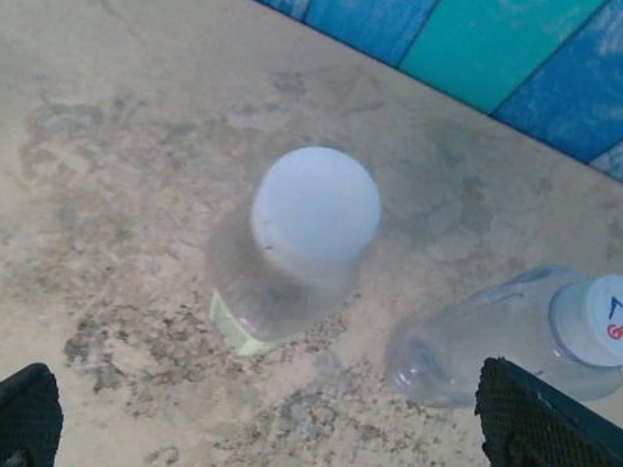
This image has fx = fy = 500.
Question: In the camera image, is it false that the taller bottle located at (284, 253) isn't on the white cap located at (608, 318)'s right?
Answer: No.

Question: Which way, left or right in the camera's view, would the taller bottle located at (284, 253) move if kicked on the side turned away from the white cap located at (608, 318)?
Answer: Right.

